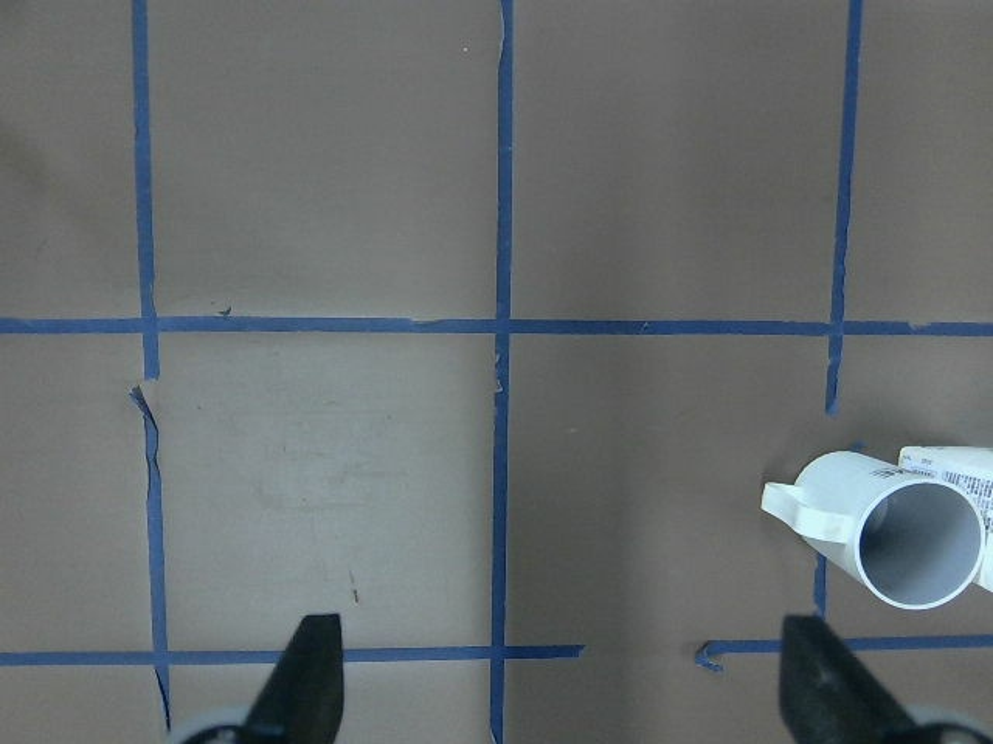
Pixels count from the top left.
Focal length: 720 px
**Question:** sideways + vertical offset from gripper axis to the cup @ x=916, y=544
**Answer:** right: 26.7cm, then down: 9.5cm

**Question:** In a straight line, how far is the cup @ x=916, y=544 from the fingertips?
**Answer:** 42.8cm

